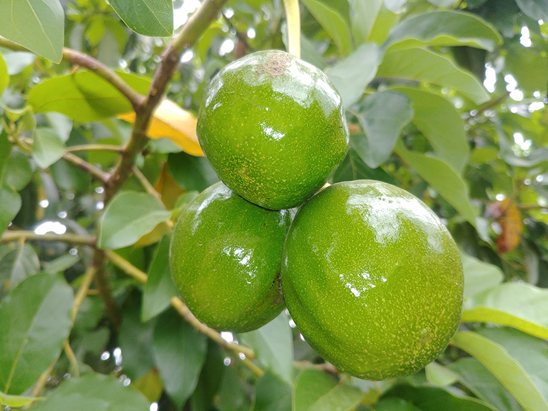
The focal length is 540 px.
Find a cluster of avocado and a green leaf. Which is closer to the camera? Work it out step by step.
Cluster of avocado: pixel (310, 234), depth ≈ 27.5 cm
Green leaf: pixel (443, 31), depth ≈ 38.7 cm
Compare the depths: 27.5 < 38.7
Answer: cluster of avocado
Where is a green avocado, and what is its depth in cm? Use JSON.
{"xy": [372, 279], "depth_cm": 25.8}
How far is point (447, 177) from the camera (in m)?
0.37
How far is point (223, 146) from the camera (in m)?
0.27
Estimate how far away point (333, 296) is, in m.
0.26
